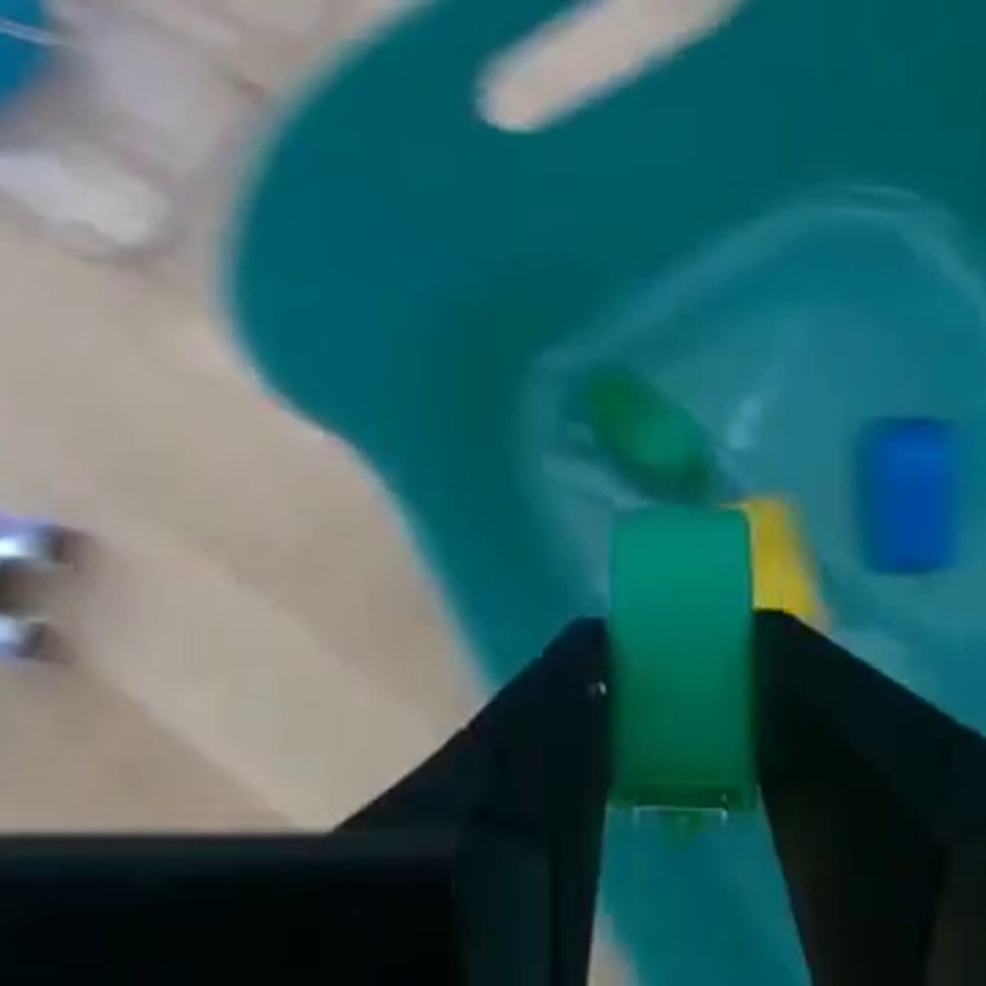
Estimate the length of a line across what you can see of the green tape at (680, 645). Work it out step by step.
Physical span: about 3.4 cm
Edge pixels: (678, 507), (683, 806)
Apparent span = sqrt((683 - 678)^2 + (806 - 507)^2) = 299 px
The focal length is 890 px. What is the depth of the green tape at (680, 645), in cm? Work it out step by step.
Distance = focal length * physical span / apparent span = 890 * 3.4 / 299 = 10.1 cm
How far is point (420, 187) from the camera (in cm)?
19.5
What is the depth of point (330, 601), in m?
0.265
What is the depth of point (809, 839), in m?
0.082
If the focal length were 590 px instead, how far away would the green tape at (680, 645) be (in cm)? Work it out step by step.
Distance = focal length * physical span / apparent span = 590 * 3.4 / 299 = 6.7 cm
